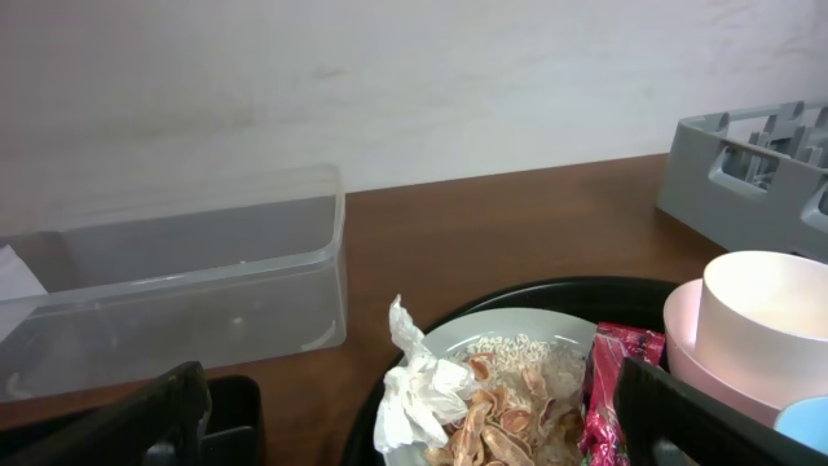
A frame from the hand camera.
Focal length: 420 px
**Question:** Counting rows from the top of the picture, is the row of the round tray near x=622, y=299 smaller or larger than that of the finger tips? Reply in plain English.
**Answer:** The row number is smaller for the round tray near x=622, y=299.

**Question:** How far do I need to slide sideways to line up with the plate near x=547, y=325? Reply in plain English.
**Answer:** To line the gripper up with the plate near x=547, y=325, it needs to move 0.103 meters right.

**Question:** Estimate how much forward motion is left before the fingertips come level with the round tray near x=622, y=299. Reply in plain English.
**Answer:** The remaining forward travel before the fingers are even with the round tray is 0.225 meters.

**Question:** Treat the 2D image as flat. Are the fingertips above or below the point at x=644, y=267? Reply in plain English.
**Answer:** In the 2D image, the fingertips are below the point at x=644, y=267.

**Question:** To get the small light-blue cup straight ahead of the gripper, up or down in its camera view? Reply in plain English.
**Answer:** To face the small light-blue cup head-on, the arm should shift in its camera frame down.

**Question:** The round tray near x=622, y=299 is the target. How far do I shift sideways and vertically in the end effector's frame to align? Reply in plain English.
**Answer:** To center the round tray near x=622, y=299 on the tool axis, the gripper moves 0.177 meters right and 0.135 meters down.

